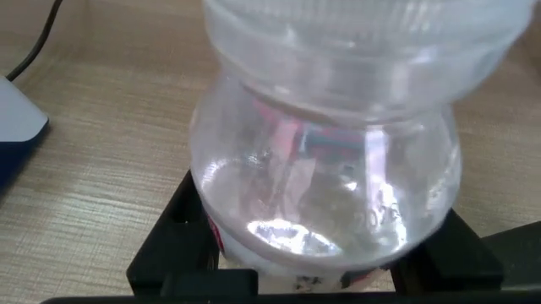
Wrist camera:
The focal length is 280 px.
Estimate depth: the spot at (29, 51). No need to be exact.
27 centimetres
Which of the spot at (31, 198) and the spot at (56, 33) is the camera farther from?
The spot at (56, 33)
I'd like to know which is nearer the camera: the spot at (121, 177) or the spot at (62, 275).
The spot at (62, 275)
